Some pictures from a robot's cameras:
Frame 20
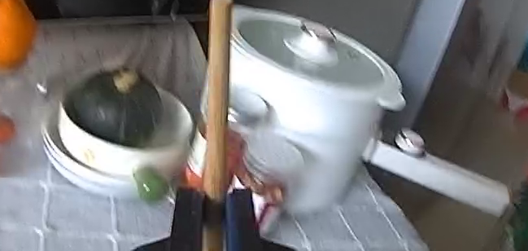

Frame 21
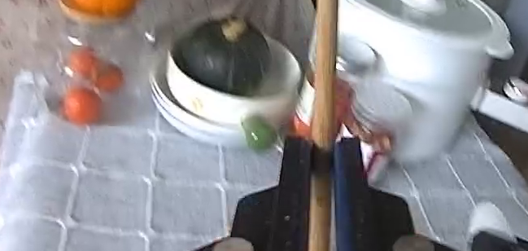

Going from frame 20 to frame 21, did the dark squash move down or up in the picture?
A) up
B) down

A

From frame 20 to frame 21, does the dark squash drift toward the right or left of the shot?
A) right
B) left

A

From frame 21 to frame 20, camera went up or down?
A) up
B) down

A

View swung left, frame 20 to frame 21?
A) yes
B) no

A

